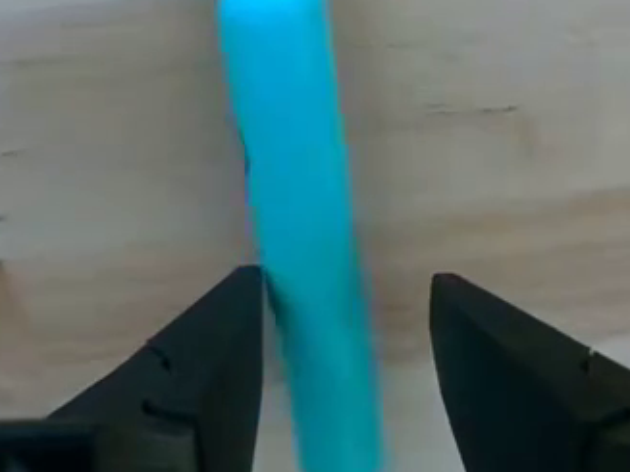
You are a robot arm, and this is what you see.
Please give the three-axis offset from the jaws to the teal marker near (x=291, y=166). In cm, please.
1.1 centimetres to the left, then 2.7 centimetres up, then 1.0 centimetres back
